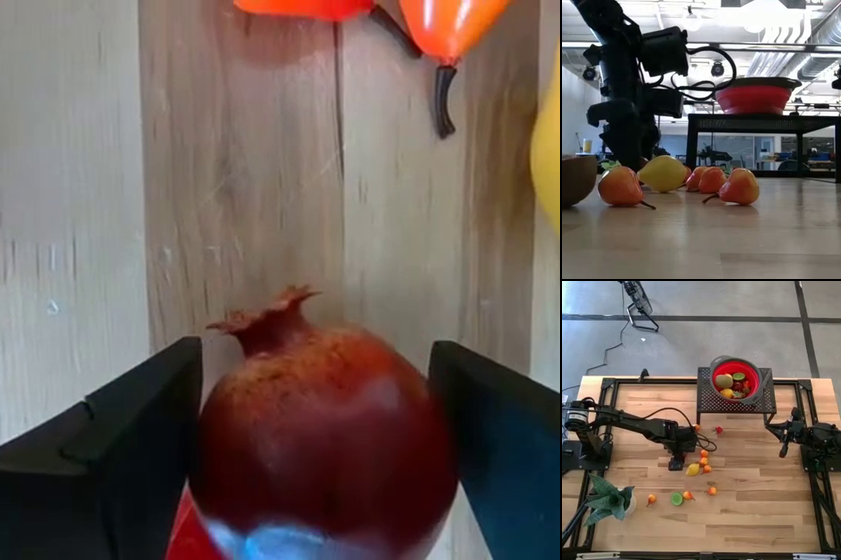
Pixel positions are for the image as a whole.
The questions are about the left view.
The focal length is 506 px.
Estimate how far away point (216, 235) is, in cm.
11.2
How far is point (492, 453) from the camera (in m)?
0.082
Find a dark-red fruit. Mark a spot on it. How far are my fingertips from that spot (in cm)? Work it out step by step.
Where the fingertips would meet: at (320, 371), depth ≈ 11.0 cm
Dark-red fruit: at (321, 436), depth ≈ 7.5 cm
Ahead = object depth − fingertip depth = 7.5 − 11.0 = -3.5 cm
Right of the fingertips ≈ -0.3 cm
Down from the fingertips ≈ 0.4 cm
Straight-line distance = √(ahead² + right² + down²) = √((-3.5)² + (-0.3)² + 0.4²) = 3.5 cm
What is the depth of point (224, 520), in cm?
7.8
